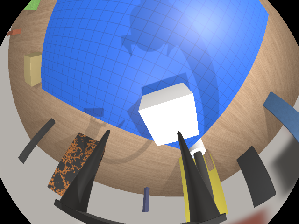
How far do I shift left or right to line up with the box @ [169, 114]?
(A) right: 5.2 cm (B) left: 5.2 cm
A
Along the gripper's forward direction, how far do the fingertips have left to the box?
(A) 11.4 cm (B) 6.7 cm
A
